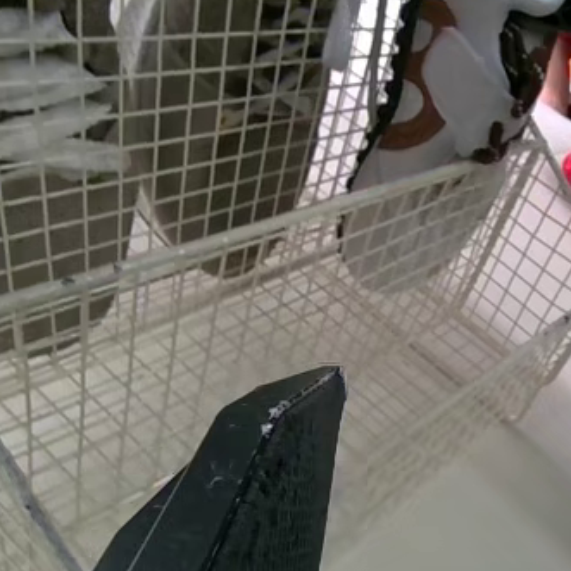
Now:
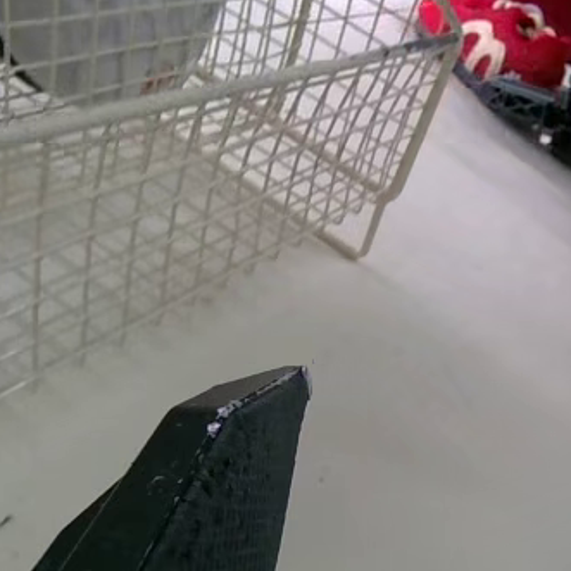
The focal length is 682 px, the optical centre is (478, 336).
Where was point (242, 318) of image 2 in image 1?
[430, 483]
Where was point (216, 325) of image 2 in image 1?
[412, 490]
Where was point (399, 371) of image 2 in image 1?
[546, 532]
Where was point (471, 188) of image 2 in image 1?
out of view
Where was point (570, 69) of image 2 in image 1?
out of view
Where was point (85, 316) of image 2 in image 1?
hidden
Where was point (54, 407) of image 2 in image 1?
hidden
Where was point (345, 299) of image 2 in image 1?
[504, 464]
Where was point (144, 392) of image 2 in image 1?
[367, 550]
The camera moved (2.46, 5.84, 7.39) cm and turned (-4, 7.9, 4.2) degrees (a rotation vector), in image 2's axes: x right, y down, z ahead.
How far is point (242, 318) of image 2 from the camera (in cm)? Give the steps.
Same point in image 1: (430, 483)
Lens distortion: small
Without the rotation = (430, 483) rotated by (4, -7.9, -4.2) degrees = (345, 443)
Parallax in y = 443 - 318 = 125 px
Pixels from centre = 443 - 336 = 107 px
Depth = (focal length · move down - pixels from centre · move ahead) / parallax = (682 · 5.84 - 107 · 7.39) / 125 = (3982.88 - 790.73) / 125 = 3192.15 / 125 = 25.5 cm
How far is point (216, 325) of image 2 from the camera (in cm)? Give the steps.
Same point in image 1: (412, 490)
Lens distortion: small
Without the rotation = (412, 490) rotated by (4, -7.9, -4.2) degrees = (327, 451)
Parallax in y = 451 - 325 = 126 px
Pixels from centre = 451 - 336 = 115 px
Depth = (focal length · move down - pixels from centre · move ahead) / parallax = (682 · 5.84 - 115 · 7.39) / 126 = (3982.88 - 849.85) / 126 = 3133.03 / 126 = 24.9 cm
